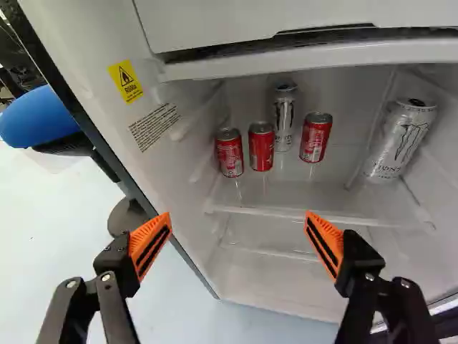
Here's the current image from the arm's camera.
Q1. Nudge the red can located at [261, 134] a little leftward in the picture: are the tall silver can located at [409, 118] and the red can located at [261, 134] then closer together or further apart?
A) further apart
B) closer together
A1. A

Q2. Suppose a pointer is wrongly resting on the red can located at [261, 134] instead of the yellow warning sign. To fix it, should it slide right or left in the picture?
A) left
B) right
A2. A

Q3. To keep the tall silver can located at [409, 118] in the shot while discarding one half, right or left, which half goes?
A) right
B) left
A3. B

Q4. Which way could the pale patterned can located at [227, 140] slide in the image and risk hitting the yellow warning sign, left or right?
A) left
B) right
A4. A

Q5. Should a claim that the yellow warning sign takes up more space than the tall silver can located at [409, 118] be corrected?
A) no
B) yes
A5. B

